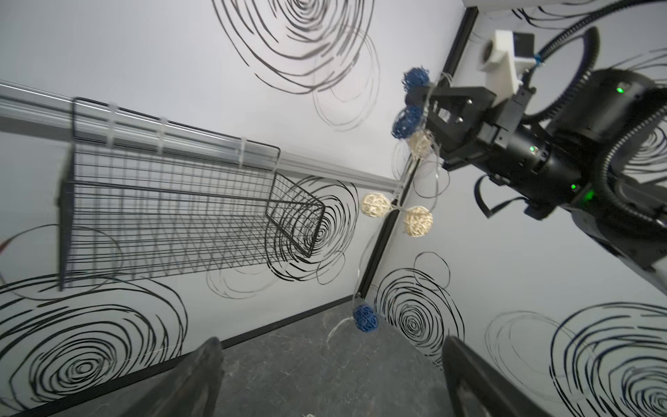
sensor-to-spot at <179, 101> distance	33.8 cm
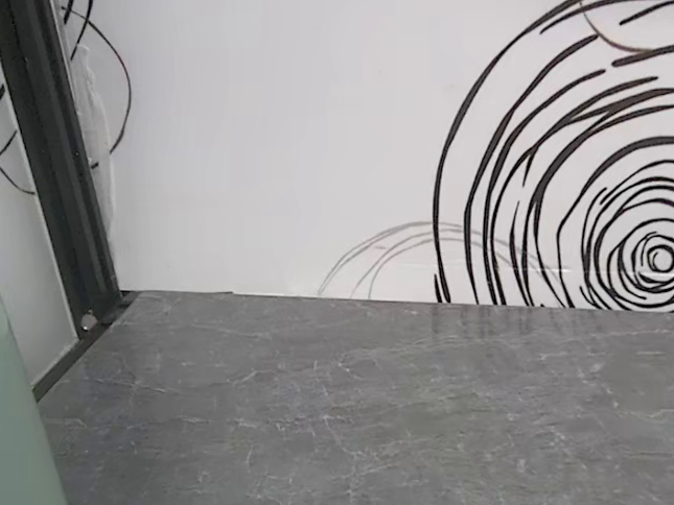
sensor-to-spot at <439, 62> distance	49.6 cm
